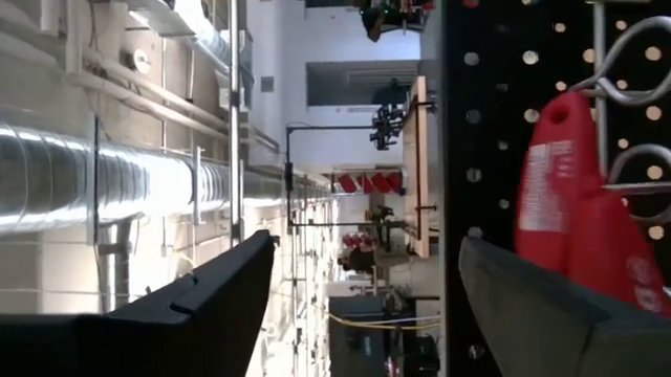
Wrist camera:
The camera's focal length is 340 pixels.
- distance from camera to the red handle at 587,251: 0.10 meters
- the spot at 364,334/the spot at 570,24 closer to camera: the spot at 570,24
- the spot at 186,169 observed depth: 2.75 meters
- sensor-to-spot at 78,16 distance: 2.02 meters
